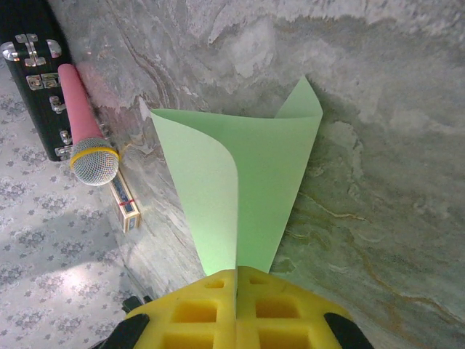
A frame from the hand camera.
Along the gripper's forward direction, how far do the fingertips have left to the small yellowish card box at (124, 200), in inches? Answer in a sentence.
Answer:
Only counting the approach direction, the small yellowish card box at (124, 200) is forward of the fingertip plane by 9.2 inches.
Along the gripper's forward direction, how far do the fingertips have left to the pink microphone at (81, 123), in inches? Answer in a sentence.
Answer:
Only counting the approach direction, the pink microphone at (81, 123) is forward of the fingertip plane by 10.2 inches.
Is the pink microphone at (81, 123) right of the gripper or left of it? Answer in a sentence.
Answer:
Relative to my fingers, the pink microphone at (81, 123) is on my left.
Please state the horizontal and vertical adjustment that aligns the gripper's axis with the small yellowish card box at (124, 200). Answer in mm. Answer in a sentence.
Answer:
The in-plane displacement from the gripper axis to the small yellowish card box at (124, 200) amounts to 134 millimeters left and 105 millimeters down.
